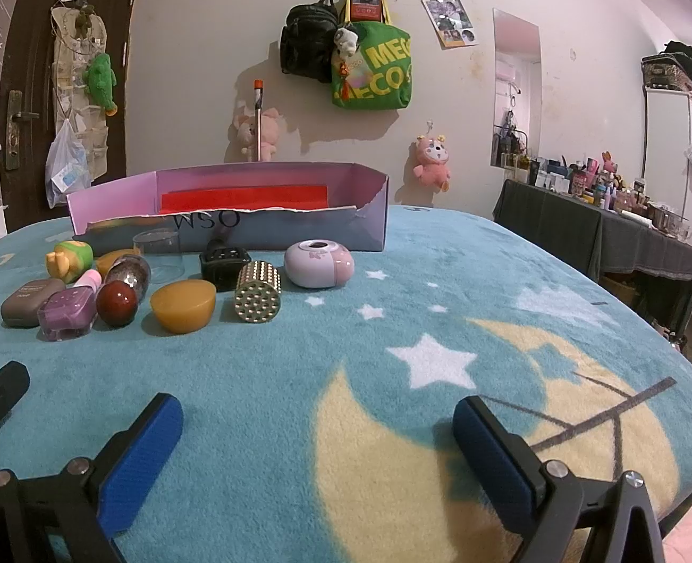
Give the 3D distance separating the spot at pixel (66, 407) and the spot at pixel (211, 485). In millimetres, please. I get 79 millimetres.
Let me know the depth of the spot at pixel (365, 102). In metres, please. I'd estimate 1.159 metres.
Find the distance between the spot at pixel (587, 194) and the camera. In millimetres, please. 1291 millimetres from the camera.
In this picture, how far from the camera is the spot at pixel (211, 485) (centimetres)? Roughly 7.8 centimetres from the viewpoint.
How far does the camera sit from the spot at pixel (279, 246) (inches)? Maybe 11.0 inches.
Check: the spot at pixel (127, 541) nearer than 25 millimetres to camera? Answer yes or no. no
